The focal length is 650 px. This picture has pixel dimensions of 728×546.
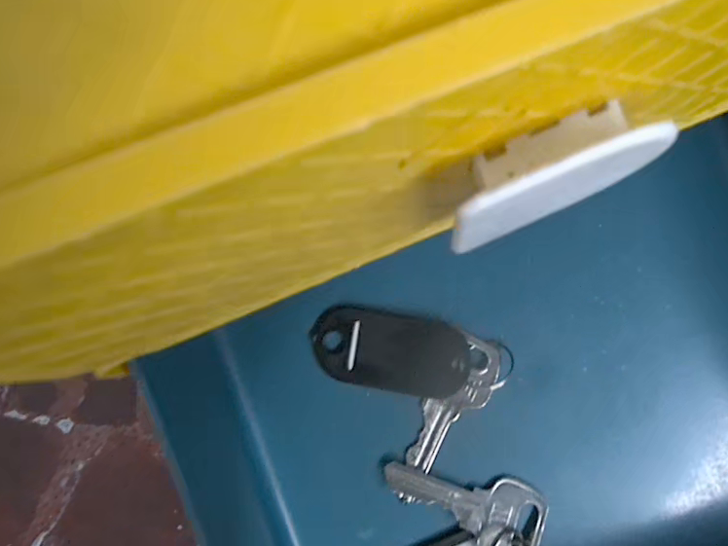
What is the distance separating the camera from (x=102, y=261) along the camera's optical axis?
7.7cm

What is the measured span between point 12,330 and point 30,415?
9.31 inches

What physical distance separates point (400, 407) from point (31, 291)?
0.145 meters

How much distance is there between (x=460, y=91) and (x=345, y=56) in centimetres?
1.3

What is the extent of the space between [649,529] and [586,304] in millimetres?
72

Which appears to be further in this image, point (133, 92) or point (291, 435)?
point (291, 435)

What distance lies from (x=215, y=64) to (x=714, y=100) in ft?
0.318

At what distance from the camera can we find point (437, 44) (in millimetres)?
66

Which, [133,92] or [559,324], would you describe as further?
[559,324]

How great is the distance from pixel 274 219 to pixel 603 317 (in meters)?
0.150

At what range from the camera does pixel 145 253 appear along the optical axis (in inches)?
3.12

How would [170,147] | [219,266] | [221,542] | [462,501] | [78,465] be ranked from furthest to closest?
[78,465]
[462,501]
[221,542]
[219,266]
[170,147]

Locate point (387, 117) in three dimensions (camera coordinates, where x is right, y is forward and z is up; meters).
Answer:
(0.003, 0.067, 0.015)

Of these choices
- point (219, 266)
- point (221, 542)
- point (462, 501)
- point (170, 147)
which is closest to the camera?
point (170, 147)

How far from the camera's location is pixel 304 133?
0.067 meters

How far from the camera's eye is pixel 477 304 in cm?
20.8

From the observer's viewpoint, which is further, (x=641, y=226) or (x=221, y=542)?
(x=641, y=226)

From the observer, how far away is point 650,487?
199 millimetres

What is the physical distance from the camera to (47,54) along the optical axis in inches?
2.90

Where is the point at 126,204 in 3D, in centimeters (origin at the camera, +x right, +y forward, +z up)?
(-2.2, 6.7, 0.6)

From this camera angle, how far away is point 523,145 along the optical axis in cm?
8.9

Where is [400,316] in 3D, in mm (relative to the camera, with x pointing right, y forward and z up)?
(13, 206, -13)

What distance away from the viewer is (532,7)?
2.58 inches
